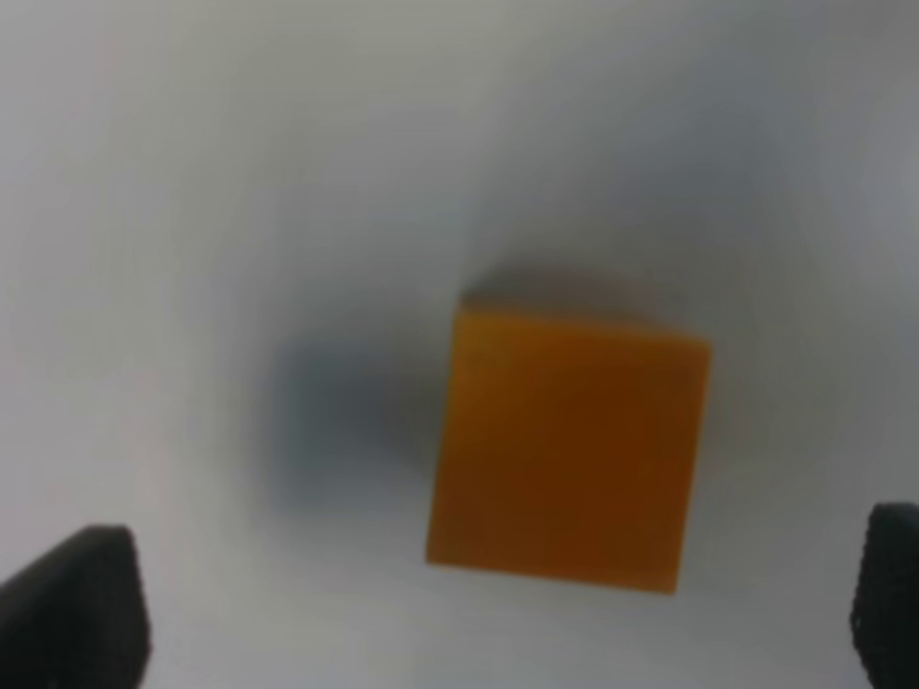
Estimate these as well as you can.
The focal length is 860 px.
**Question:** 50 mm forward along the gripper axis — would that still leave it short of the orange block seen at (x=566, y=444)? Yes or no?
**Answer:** No

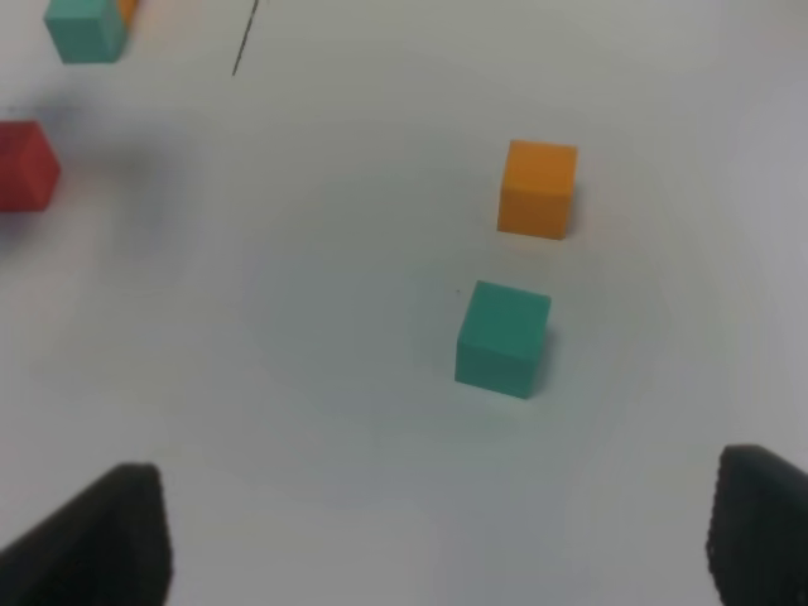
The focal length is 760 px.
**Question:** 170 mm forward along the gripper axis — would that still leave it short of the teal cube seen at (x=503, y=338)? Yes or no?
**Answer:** Yes

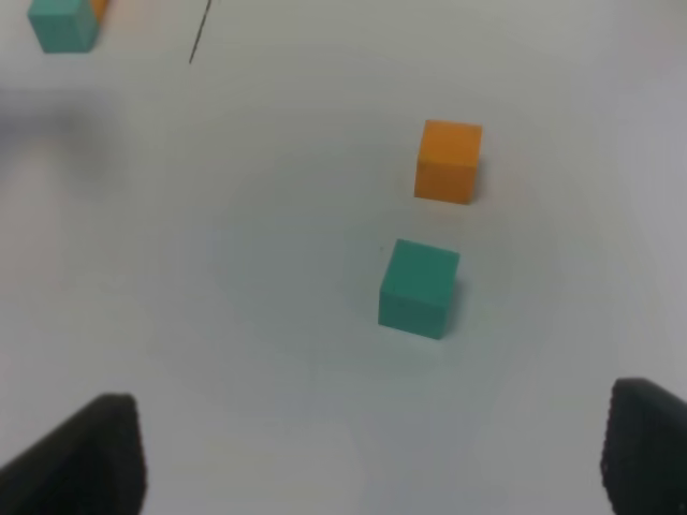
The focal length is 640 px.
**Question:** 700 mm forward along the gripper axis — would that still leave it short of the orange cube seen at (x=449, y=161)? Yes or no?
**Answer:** No

